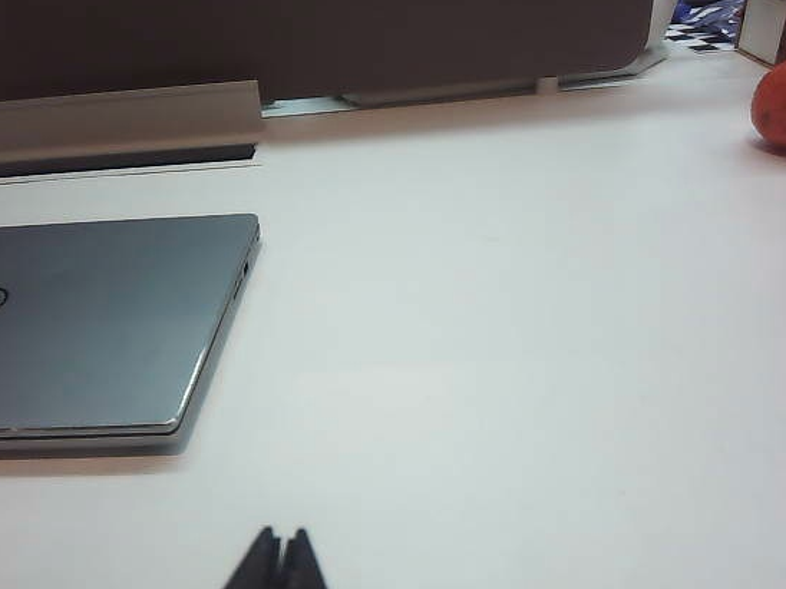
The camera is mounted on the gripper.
Would pushing the laptop toward the gripper mean moving it rightward in the camera's view?
yes
Is the laptop inside a full-height crop that spans from the image's right edge to the gripper?
no
